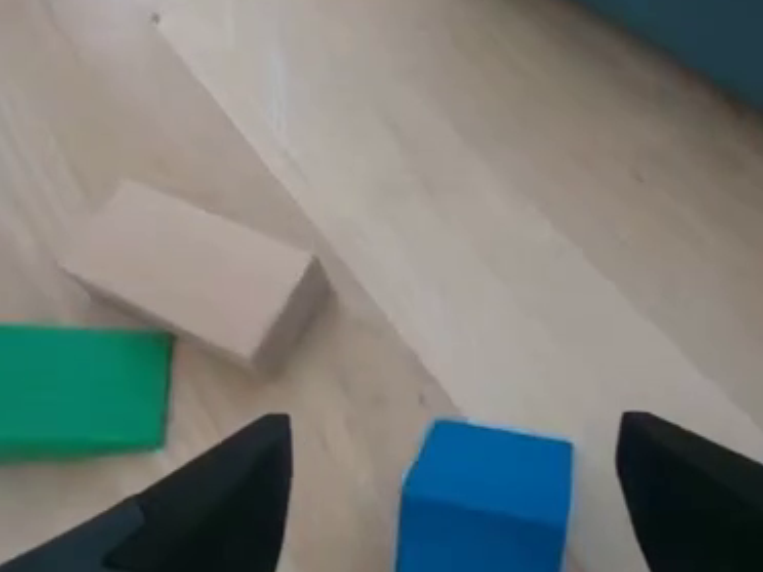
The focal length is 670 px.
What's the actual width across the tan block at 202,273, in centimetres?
roughly 3.0 cm
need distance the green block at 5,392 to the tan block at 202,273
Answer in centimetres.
roughly 5.1 cm
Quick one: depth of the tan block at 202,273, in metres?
roughly 0.156 m
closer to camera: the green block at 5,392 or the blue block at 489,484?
the blue block
